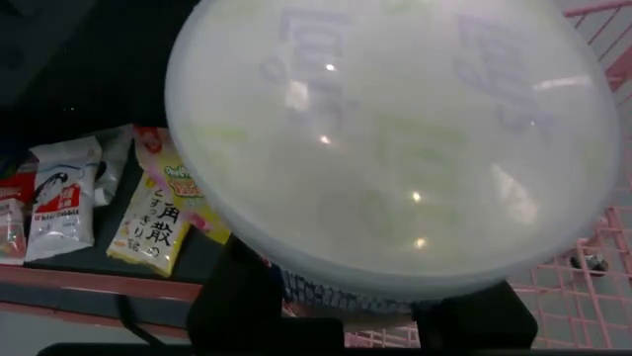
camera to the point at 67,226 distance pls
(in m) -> It's 0.549 metres away.
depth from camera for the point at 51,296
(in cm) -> About 100.7 centimetres.
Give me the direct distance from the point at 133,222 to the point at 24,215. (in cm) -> Estimated: 24.4 centimetres.
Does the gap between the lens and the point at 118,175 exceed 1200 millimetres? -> No.
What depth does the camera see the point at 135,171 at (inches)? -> Approximately 24.2 inches.
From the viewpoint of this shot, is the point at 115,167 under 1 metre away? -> Yes.
